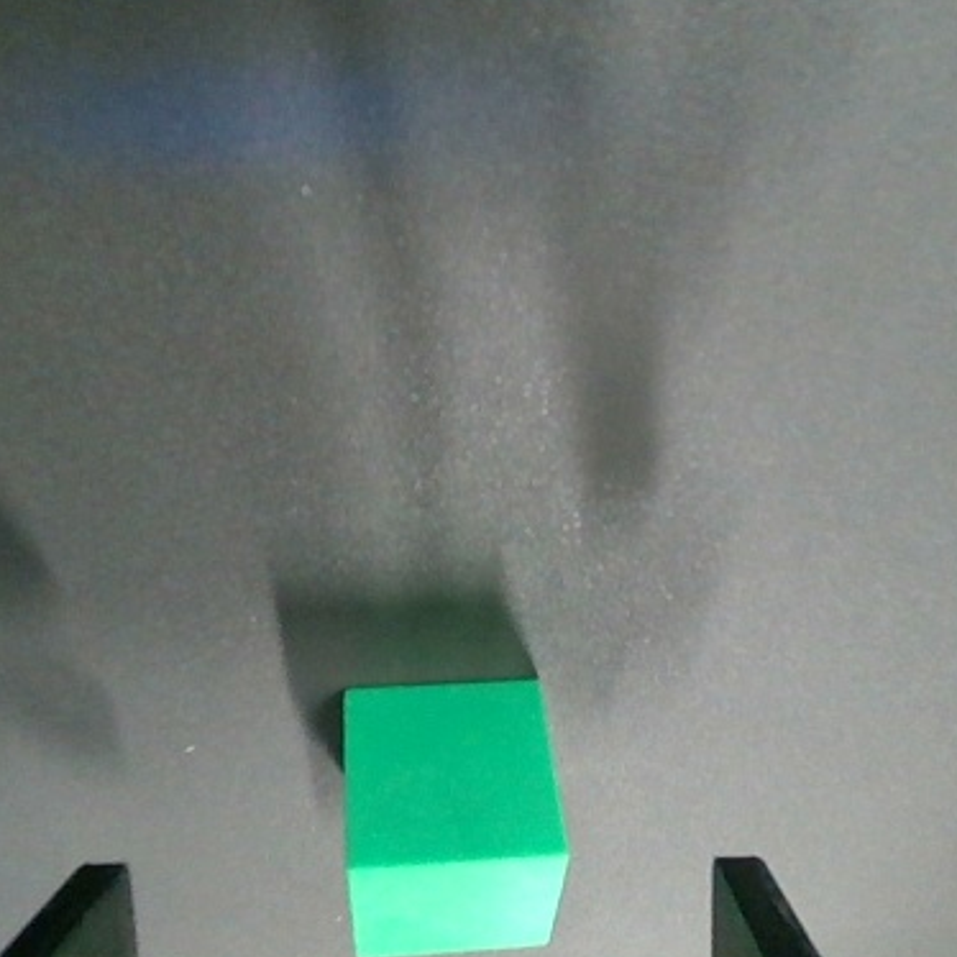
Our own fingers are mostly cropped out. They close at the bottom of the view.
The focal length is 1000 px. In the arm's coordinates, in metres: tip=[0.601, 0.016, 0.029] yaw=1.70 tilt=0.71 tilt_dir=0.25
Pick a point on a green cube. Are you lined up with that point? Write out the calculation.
Green cube: pixel (456, 832)
Where the gripper would land, going straight down: (426, 921)
Gap right in the picture ≈ 0.006 m
Gap up in the picture ≈ 0.018 m
Picture right, in the arm's axes = (cos(yaw), sin(yaw)) = (cos(1.70), sin(1.70)) = (-0.129, 0.992)
Picture up, in the arm's axes = (-sin(yaw), cos(yaw)) = (-0.992, -0.129)
Move = gap right × picture right + gap up × picture up = 0.006 × (-0.129, 0.992) + 0.018 × (-0.992, -0.129) = (-0.019, 0.004) m
Target = tip + move = (0.601, 0.016) + (-0.019, 0.004) = (0.582, 0.020) m
Length of the move = √((-0.019)² + 0.004²) = 0.019 m
Lined up (within 0.02 m)? 0.019 < 0.02, so yes
